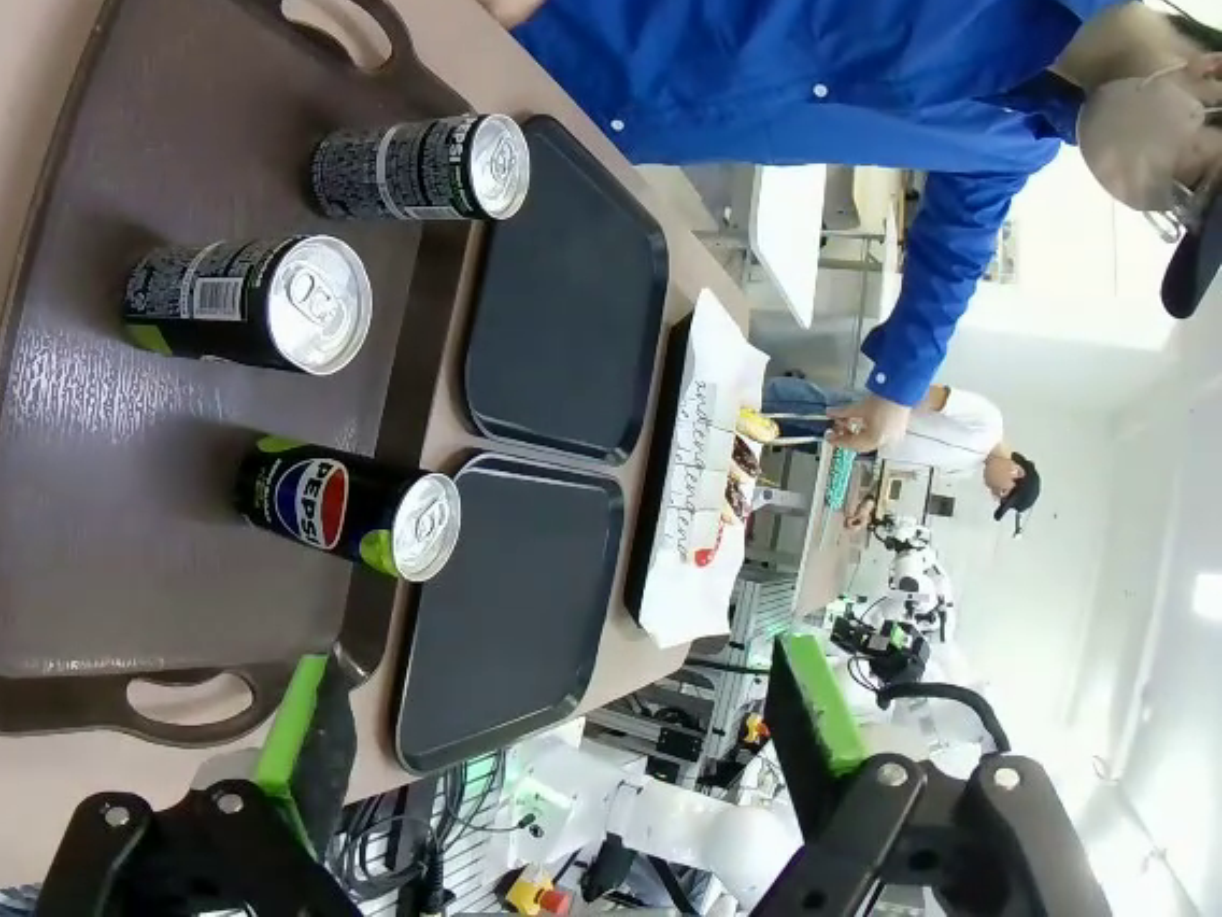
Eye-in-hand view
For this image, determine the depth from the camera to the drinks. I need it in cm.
26.0 centimetres
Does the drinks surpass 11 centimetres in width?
no
